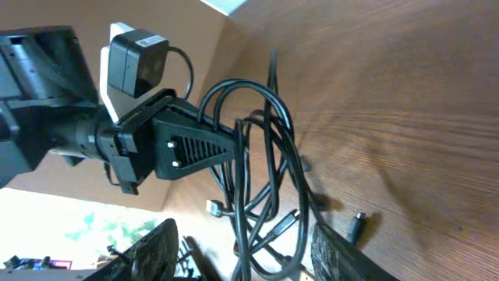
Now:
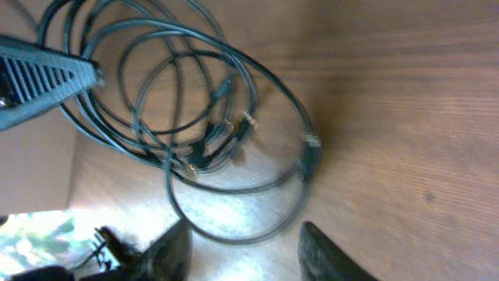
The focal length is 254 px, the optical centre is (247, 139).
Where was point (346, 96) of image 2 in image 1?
[456, 172]
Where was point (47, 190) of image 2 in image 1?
[151, 193]
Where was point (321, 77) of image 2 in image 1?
[429, 148]
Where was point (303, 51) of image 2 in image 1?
[411, 120]
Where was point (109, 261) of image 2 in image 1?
[192, 269]
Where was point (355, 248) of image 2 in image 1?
out of view
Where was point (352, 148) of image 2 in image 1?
[459, 227]
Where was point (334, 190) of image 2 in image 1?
[432, 265]
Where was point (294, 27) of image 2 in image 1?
[404, 96]
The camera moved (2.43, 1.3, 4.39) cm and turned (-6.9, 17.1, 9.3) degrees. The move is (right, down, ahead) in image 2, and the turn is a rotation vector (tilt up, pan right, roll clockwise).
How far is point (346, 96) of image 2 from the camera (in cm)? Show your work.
Same point in image 1: (456, 172)
Lens distortion: small
Corrected for the turn = (456, 172) rotated by (6.9, -17.1, -9.3) degrees = (351, 115)
Disparity in y = 115 − 96 = 19 px
Pixels from centre = 115 − 139 = -24 px
Depth = (focal length × move down − pixels from centre × move ahead) / disparity = (254 × 1.3 − (-24) × 4.39) / 19 = (330.2 − (-105.36)) / 19 = 435.56 / 19 = 22.9 cm
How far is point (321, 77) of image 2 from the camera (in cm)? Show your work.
Same point in image 1: (429, 148)
Lens distortion: small
Corrected for the turn = (429, 148) rotated by (6.9, -17.1, -9.3) degrees = (330, 98)
Disparity in y = 98 − 77 = 21 px
Pixels from centre = 98 − 139 = -41 px
Depth = (focal length × move down − pixels from centre × move ahead) / disparity = (254 × 1.3 − (-41) × 4.39) / 21 = (330.2 − (-179.99)) / 21 = 510.19 / 21 = 24.3 cm
